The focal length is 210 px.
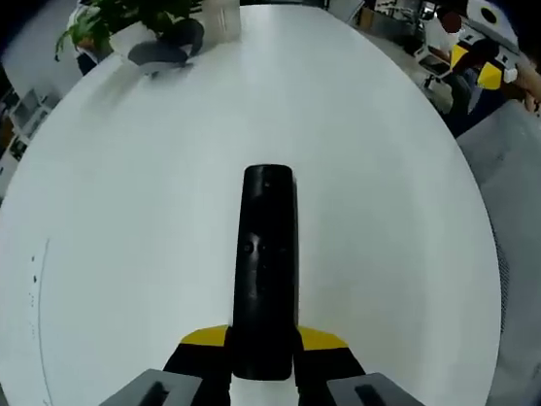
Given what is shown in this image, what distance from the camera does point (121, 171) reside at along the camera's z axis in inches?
7.49

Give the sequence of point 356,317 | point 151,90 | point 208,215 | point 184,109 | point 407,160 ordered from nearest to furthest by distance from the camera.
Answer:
point 356,317
point 208,215
point 407,160
point 184,109
point 151,90

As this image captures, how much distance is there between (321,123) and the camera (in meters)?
0.215

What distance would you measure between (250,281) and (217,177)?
0.103 meters

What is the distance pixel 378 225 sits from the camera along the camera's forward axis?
0.522 feet

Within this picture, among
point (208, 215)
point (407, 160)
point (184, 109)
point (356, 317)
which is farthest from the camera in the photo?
point (184, 109)

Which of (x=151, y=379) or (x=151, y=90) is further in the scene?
(x=151, y=90)

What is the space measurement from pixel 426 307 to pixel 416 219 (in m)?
0.083

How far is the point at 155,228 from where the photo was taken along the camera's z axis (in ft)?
0.519

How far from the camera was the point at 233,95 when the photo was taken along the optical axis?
0.242 m

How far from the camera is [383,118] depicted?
8.95 inches

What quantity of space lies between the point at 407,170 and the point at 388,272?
0.118m

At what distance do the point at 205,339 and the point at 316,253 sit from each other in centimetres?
10.0

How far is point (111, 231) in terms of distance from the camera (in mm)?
157

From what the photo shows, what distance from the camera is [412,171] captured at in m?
0.188

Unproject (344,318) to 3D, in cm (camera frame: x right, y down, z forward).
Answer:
(5.5, 8.2, 12.6)

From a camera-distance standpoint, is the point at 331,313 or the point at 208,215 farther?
the point at 208,215

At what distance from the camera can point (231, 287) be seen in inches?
5.41

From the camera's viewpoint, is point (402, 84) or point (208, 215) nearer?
point (208, 215)

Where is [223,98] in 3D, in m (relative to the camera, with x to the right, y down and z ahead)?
(-0.059, -0.138, 0.240)

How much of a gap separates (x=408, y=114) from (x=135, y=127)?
394mm

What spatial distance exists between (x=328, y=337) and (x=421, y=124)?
1.018 ft

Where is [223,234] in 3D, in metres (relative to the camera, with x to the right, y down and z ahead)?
(-0.036, 0.024, 0.156)
